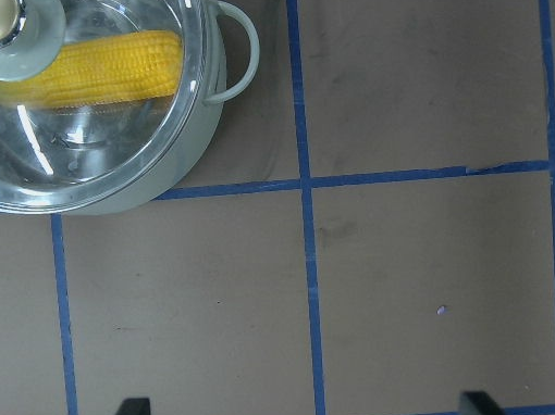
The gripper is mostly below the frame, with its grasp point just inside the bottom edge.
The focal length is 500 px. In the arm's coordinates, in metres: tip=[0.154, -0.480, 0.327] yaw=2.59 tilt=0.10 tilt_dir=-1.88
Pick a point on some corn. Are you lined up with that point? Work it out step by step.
Corn: at (134, 66)
Spot straight below the gripper: (286, 281)
Gap right in the picture ≈ -0.116 m
Gap up in the picture ≈ 0.180 m
Picture right, in the arm's axes = (cos(yaw), sin(yaw)) = (cos(2.59), sin(2.59)) = (-0.852, 0.524)
Picture up, in the arm's axes = (-sin(yaw), cos(yaw)) = (-0.524, -0.852)
Move = gap right × picture right + gap up × picture up = -0.116 × (-0.852, 0.524) + 0.180 × (-0.524, -0.852) = (0.005, -0.214) m
Goal = tip + move = (0.154, -0.480) + (0.005, -0.214) = (0.159, -0.694) m
Length of the move = √(0.005² + (-0.214)²) = 0.214 m
Lined up (within 0.02 m)? 0.214 ≥ 0.02, so no
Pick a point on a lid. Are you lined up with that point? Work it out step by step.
Lid: at (33, 121)
Spot straight below the gripper: (286, 281)
Gap right in the picture ≈ -0.203 m
Gap up in the picture ≈ 0.143 m
Picture right, in the arm's axes = (cos(yaw), sin(yaw)) = (cos(2.59), sin(2.59)) = (-0.852, 0.524)
Picture up, in the arm's axes = (-sin(yaw), cos(yaw)) = (-0.524, -0.852)
Move = gap right × picture right + gap up × picture up = -0.203 × (-0.852, 0.524) + 0.143 × (-0.524, -0.852) = (0.098, -0.228) m
Goal = tip + move = (0.154, -0.480) + (0.098, -0.228) = (0.252, -0.708) m
Length of the move = √(0.098² + (-0.228)²) = 0.248 m
Lined up (within 0.02 m)? 0.248 ≥ 0.02, so no
